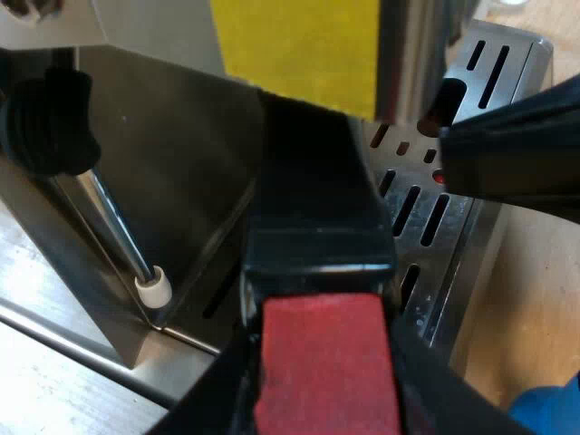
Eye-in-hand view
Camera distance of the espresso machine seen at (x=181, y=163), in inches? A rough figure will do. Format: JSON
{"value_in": 9}
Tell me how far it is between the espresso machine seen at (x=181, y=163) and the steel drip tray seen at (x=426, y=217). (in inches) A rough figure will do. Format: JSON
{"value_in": 5}
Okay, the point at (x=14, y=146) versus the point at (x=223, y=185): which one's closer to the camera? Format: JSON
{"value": "point at (x=14, y=146)"}
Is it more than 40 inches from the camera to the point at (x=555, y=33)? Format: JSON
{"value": false}
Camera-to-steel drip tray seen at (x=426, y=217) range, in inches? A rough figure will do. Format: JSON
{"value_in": 11}
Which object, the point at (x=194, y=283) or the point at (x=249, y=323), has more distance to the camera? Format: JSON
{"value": "point at (x=194, y=283)"}
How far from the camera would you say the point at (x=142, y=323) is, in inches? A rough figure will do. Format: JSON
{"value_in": 10}
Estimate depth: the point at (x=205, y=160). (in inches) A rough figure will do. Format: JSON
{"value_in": 10}
